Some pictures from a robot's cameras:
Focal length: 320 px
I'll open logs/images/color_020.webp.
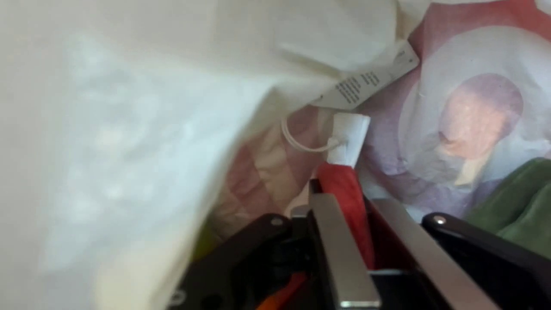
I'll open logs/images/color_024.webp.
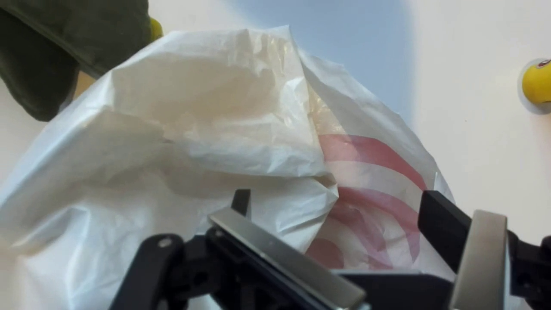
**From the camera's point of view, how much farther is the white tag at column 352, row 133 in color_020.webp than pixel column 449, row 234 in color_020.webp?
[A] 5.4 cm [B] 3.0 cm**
A

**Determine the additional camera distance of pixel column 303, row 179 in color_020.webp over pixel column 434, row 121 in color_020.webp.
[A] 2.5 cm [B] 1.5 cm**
A

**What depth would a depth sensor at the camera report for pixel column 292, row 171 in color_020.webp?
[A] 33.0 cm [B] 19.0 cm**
B

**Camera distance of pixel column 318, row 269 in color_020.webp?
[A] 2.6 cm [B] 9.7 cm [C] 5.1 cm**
B

